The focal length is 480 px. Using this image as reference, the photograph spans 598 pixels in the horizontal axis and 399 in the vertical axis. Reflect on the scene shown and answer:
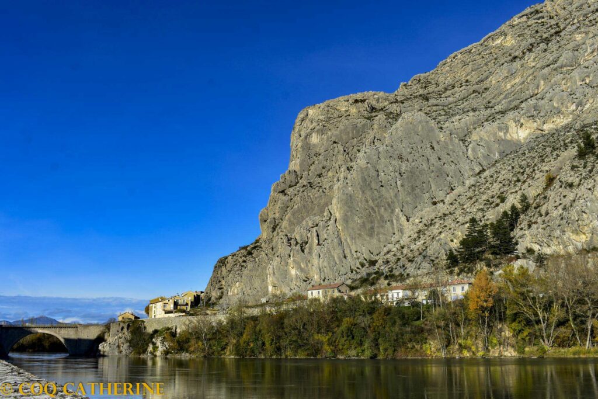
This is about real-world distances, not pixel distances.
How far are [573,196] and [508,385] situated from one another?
2265 inches

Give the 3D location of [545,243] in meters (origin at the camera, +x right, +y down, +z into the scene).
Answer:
(40.94, 7.36, 79.75)

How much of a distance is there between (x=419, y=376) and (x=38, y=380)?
31.5 meters

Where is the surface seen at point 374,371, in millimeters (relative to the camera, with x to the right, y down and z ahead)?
(7474, 17025, 47500)

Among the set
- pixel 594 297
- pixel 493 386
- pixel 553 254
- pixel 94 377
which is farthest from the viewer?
pixel 553 254

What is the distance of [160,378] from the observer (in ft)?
156

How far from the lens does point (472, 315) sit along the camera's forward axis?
71188mm

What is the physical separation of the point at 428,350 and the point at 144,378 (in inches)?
1689

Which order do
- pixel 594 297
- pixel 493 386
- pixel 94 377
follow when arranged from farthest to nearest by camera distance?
pixel 594 297 → pixel 94 377 → pixel 493 386

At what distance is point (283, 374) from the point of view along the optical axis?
47.8 metres

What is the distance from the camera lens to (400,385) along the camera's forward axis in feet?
115

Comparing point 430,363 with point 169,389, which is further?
point 430,363

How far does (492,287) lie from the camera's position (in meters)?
70.8

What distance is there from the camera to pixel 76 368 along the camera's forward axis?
65375mm

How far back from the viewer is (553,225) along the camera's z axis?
79875 millimetres

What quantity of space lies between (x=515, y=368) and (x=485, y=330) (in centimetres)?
2515

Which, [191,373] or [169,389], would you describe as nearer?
[169,389]

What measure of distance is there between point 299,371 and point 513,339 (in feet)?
114

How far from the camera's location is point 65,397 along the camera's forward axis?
2717cm

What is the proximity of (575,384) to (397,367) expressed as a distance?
23.6 metres

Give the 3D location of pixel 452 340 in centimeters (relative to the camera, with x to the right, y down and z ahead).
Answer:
(2309, 2112, 7212)

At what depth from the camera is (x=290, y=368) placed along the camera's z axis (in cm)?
5662

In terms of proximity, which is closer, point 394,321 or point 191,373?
point 191,373
